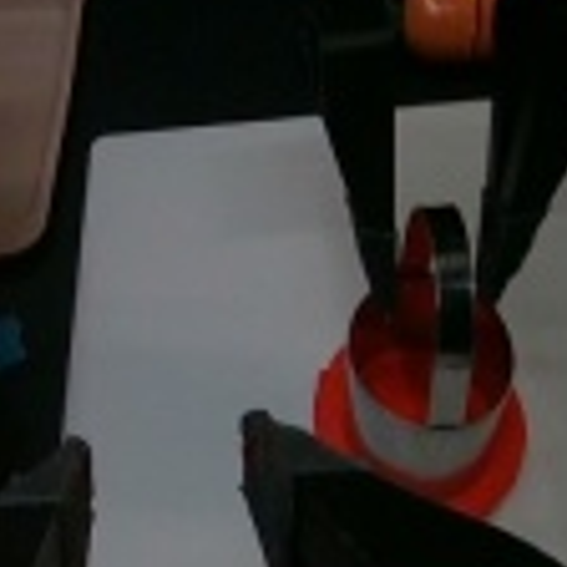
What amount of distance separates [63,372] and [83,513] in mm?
202

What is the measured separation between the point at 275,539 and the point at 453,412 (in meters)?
0.140

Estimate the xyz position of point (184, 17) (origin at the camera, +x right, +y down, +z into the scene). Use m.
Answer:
(-0.061, -0.122, 0.488)

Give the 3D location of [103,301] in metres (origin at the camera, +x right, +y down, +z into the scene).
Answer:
(-0.081, 0.006, 0.350)

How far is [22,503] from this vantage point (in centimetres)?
10.8

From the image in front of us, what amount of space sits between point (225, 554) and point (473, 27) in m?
0.252

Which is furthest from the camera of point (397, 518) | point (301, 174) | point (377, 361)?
point (301, 174)

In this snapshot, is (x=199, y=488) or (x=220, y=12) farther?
(x=220, y=12)

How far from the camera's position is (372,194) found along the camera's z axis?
25.6 cm

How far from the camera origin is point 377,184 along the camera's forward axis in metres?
0.254

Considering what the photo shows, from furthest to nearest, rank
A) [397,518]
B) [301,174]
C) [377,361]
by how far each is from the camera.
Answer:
[301,174] → [377,361] → [397,518]

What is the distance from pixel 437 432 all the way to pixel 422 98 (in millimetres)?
205

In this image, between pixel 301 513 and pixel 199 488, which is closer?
pixel 301 513

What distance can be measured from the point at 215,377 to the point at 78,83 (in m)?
0.192

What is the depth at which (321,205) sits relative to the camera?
388 millimetres

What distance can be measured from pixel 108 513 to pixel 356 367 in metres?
0.100

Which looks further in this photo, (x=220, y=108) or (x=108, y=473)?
(x=220, y=108)

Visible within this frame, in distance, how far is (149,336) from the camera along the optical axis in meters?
0.339

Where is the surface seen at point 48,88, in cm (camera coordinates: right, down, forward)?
(-13.4, -8.4, 44.0)

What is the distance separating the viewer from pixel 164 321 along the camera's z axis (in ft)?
1.130

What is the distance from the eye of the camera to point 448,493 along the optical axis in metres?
0.284

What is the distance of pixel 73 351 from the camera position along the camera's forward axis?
333mm

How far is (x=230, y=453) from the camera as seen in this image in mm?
304
